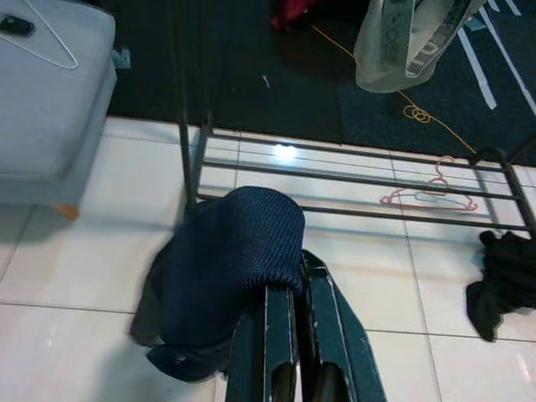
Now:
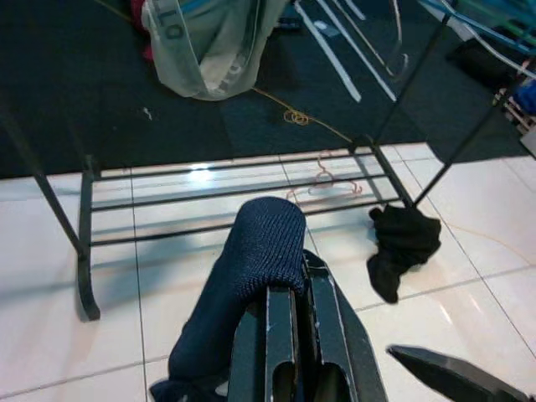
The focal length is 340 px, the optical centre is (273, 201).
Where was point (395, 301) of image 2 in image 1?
[491, 340]
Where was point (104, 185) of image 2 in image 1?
[215, 142]
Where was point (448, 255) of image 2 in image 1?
out of view
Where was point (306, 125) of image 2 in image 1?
[427, 124]
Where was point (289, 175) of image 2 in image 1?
[397, 173]
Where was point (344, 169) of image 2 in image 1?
[462, 181]
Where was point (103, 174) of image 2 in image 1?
[215, 131]
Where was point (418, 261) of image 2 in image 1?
[532, 305]
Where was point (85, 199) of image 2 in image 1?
[199, 152]
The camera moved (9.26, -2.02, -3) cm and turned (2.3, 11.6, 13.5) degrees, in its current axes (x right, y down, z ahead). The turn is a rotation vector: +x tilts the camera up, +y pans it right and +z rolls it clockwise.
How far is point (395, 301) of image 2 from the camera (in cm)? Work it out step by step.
Match in image 1: (491, 340)
Lens distortion: small
With the camera's turn undone = (491, 340) rotated by (-2.3, -11.6, -13.5) degrees = (431, 298)
Disparity in x = 431 - 395 = 36 px
Pixels from centre = 431 - 273 = 158 px
Depth = (focal length * move right - pixels from centre * move ahead) / disparity = (340 * 9.26 - 158 * (-3)) / 36 = (3148.4 - (-474)) / 36 = 3622.4 / 36 = 100.6 cm
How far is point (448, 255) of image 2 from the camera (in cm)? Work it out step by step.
Match in image 1: out of view, so can't triangulate
Depth: about 114.2 cm
